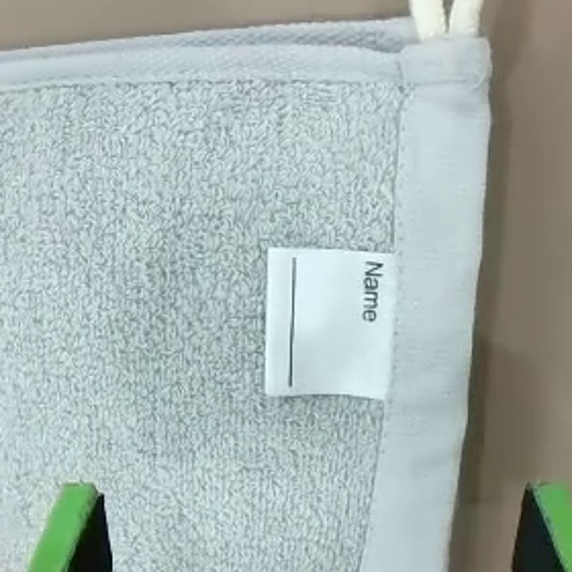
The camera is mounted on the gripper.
> Does the small white tag at x=329, y=299 fit in 1.7 centimetres of space side to side?
A: No
B: Yes
A: No
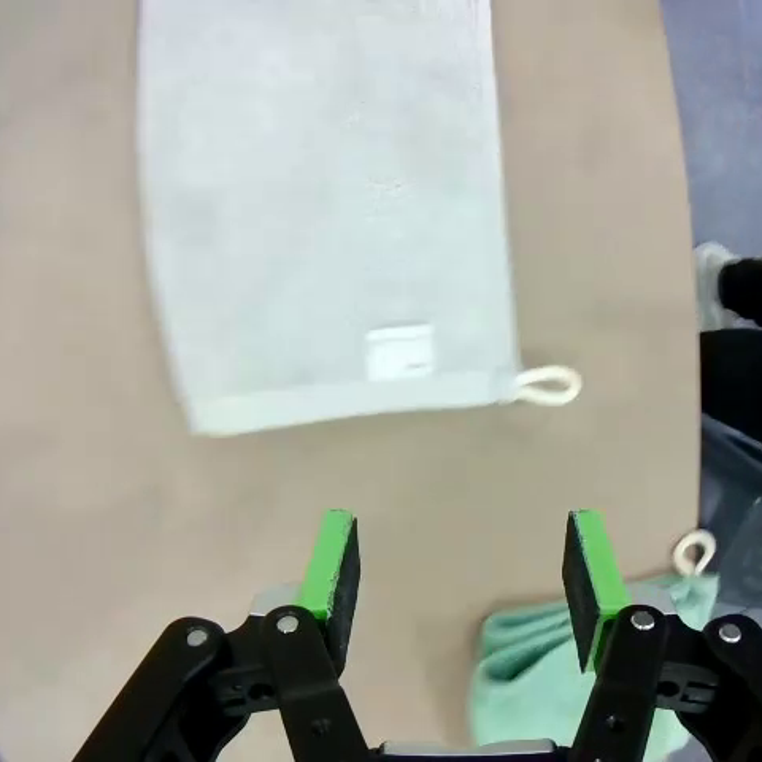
> Does the small white label at x=400, y=353 fit in 2 centimetres of space side to side?
A: No
B: Yes
A: No
